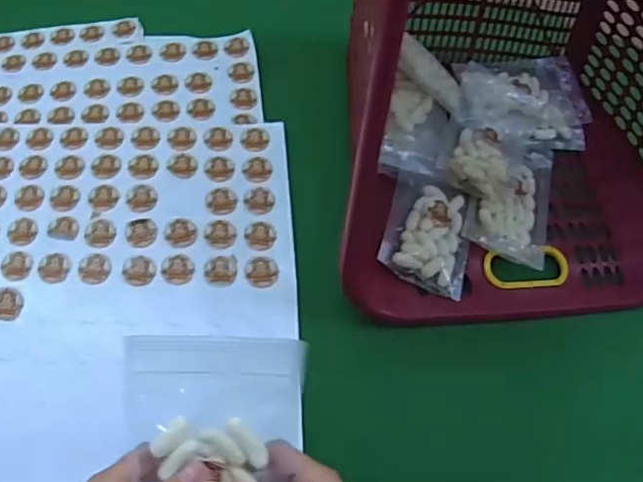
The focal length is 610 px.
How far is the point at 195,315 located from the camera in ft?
1.747

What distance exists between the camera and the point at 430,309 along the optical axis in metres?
0.580

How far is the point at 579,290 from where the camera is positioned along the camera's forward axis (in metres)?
0.612

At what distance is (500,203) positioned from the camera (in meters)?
0.621

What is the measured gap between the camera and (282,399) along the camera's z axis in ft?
1.103
